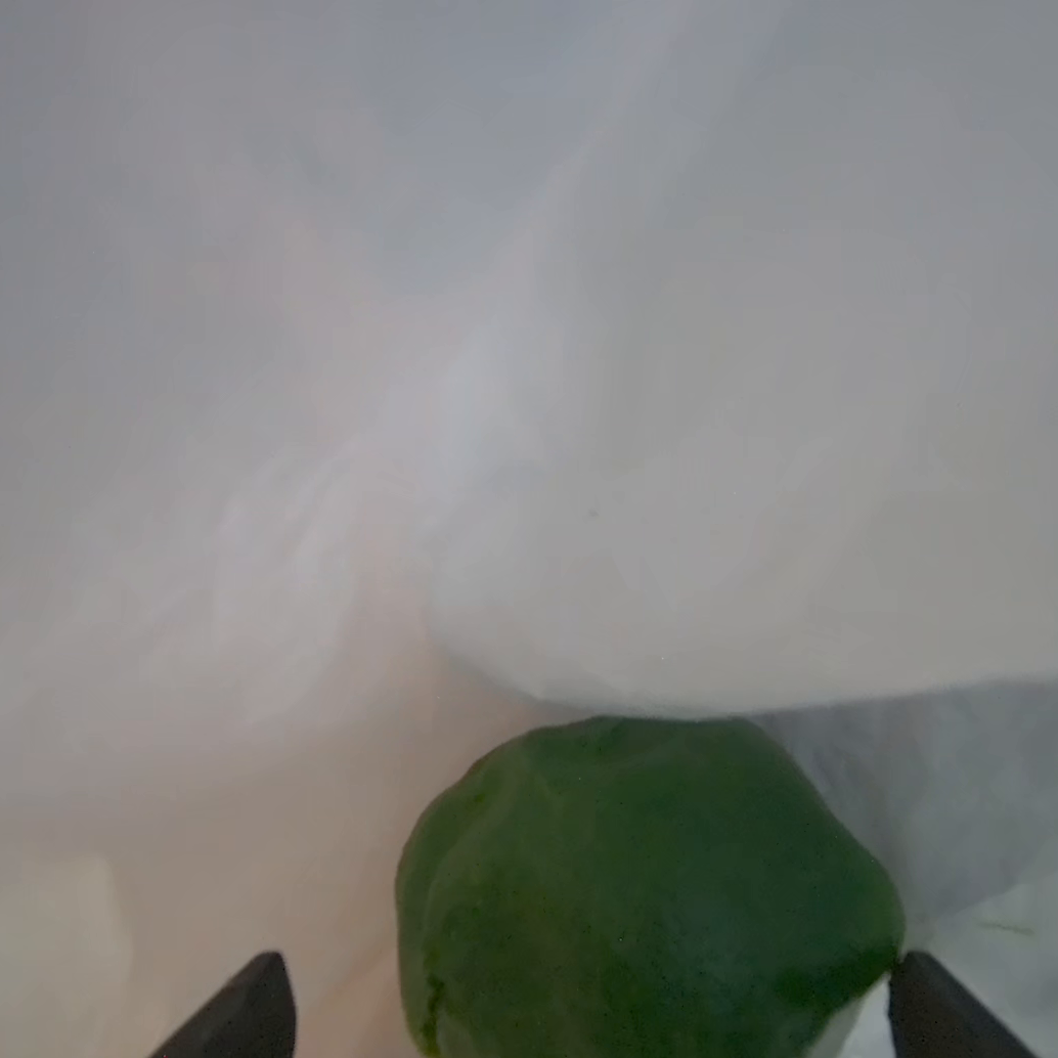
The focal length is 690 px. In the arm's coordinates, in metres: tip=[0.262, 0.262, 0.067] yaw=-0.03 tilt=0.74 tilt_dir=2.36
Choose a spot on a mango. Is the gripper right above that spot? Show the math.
Mango: at (640, 933)
Going straight down, the gripper lands at: (583, 987)
Error right in the image ~ 0.010 m
Error up in the image ~ 0.009 m
Image right, in the arm's axes = (cos(yaw), sin(yaw)) = (cos(-0.03), sin(-0.03)) = (1.000, -0.030)
Image up, in the arm's axes = (-sin(yaw), cos(yaw)) = (0.030, 1.000)
Move = error right * image right + error up * image up = 0.010 * (1.000, -0.030) + 0.009 * (0.030, 1.000) = (0.010, 0.009) m
Target = tip + move = (0.262, 0.262) + (0.010, 0.009) = (0.272, 0.271) m
Length of the move = sqrt(0.010**2 + 0.009**2) = 0.013 m
Lined up (within 0.02 m)? 0.013 < 0.02, so yes
